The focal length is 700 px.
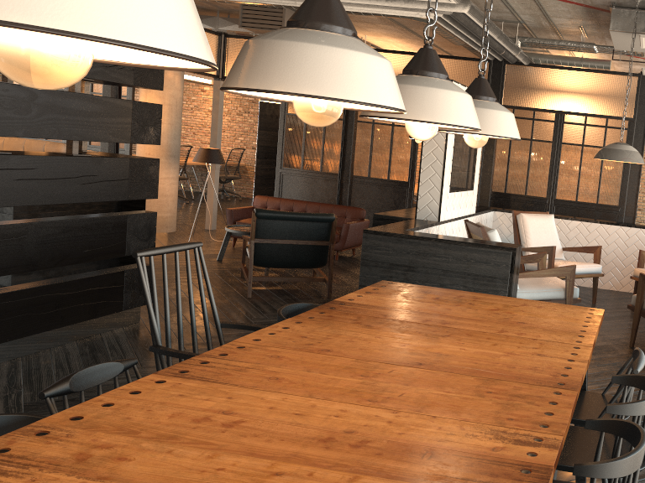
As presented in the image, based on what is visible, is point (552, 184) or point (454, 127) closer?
point (454, 127)

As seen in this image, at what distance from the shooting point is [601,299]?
288 inches

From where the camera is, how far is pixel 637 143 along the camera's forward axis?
326 inches

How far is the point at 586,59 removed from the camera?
30.0ft

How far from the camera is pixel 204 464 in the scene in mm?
1612

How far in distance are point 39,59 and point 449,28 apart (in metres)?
6.79

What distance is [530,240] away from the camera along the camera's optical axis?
7.27m

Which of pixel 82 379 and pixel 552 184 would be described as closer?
pixel 82 379

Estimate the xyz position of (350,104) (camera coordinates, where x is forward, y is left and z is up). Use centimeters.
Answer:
(169, -6, 32)

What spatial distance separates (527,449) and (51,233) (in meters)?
3.91

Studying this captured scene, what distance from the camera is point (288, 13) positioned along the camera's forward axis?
9605 mm

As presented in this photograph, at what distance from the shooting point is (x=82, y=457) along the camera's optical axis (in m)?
1.67

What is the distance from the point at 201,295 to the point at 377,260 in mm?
2568

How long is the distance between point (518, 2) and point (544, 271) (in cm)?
315

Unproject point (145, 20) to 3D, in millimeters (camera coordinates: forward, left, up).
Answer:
(823, 171, 229)

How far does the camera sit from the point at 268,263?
272 inches

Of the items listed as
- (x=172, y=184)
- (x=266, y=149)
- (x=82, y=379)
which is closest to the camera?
(x=82, y=379)

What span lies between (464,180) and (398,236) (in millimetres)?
1954

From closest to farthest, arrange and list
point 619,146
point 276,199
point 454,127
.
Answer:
point 454,127 → point 619,146 → point 276,199

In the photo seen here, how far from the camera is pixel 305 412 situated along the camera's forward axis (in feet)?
6.21

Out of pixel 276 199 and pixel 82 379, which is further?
pixel 276 199

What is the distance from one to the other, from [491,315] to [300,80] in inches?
74.9

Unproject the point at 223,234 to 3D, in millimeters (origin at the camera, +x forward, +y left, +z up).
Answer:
(10620, 1260, 100)
